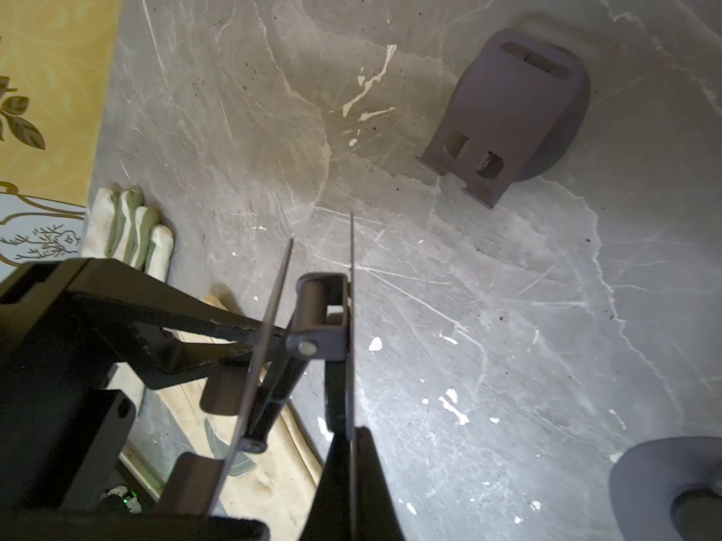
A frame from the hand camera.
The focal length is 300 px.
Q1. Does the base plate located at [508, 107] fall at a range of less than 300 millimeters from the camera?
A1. yes

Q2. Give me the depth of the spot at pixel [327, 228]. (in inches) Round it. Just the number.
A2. 10

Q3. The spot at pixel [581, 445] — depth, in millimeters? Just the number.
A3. 198

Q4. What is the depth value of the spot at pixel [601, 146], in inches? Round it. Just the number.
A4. 7

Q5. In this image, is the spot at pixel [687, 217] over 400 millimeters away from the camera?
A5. no

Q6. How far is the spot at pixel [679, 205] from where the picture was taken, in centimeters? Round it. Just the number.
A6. 18

